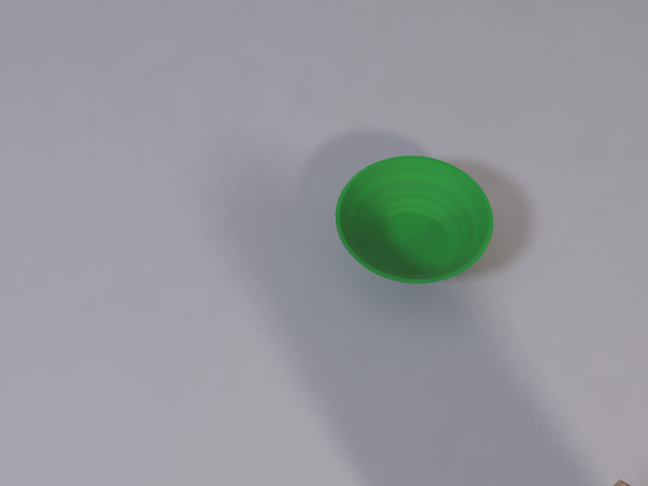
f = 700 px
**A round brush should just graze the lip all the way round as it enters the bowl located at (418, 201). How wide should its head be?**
roughly 79 mm

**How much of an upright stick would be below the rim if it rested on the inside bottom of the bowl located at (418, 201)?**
roughly 26 mm

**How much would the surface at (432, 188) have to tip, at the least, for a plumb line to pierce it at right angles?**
roughly 54 deg

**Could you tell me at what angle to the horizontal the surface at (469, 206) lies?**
roughly 55 deg

